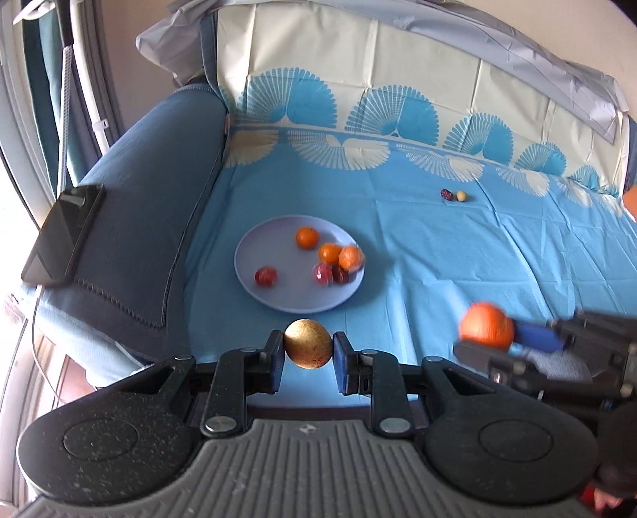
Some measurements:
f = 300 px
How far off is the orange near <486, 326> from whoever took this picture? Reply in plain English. Roughly 14.7 centimeters from the viewpoint.
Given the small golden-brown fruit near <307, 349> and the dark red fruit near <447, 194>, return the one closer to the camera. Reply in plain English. The small golden-brown fruit is in front.
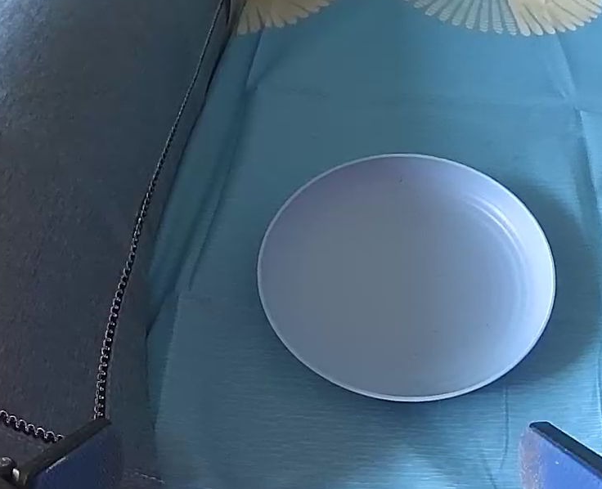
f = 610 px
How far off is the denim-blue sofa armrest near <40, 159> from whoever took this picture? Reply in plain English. Roughly 33.4 centimeters from the viewpoint.
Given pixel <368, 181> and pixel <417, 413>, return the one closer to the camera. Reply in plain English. Pixel <417, 413> is in front.
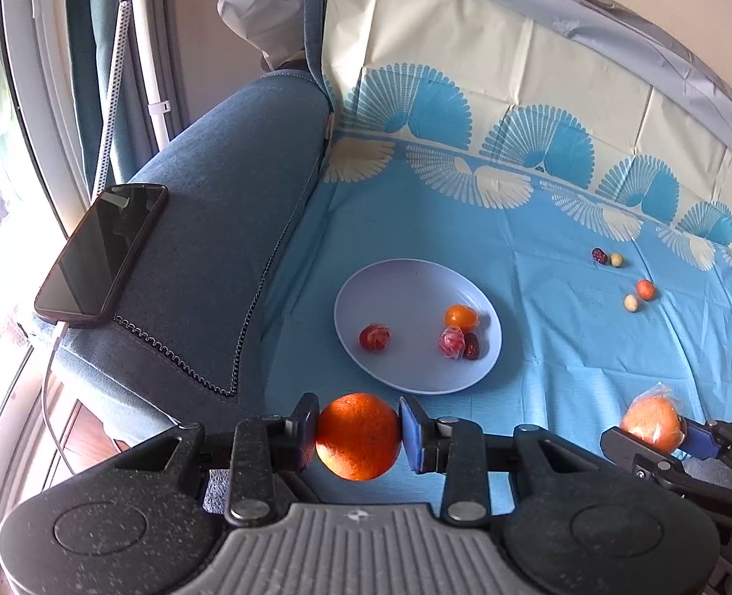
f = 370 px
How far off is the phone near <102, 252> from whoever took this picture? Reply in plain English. Roughly 23.8 centimeters from the viewpoint.
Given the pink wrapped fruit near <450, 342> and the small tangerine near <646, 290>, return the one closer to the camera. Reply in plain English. The pink wrapped fruit is in front.
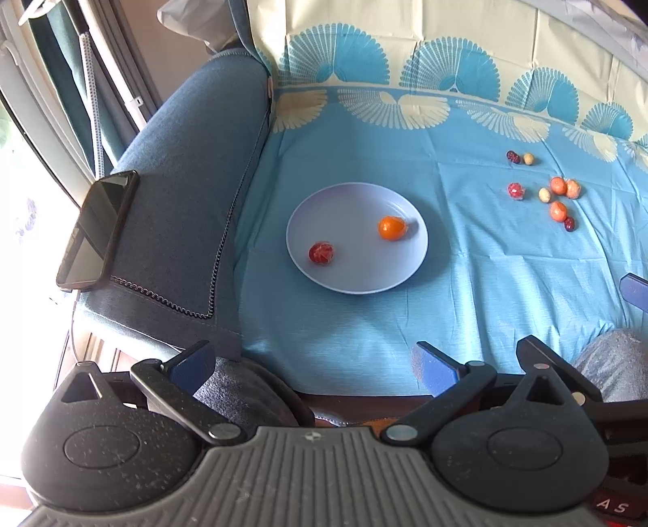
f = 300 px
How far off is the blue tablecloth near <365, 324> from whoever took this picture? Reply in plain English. Roughly 35.9 centimeters from the viewpoint.
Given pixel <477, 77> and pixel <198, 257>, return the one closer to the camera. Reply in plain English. Pixel <198, 257> is in front.
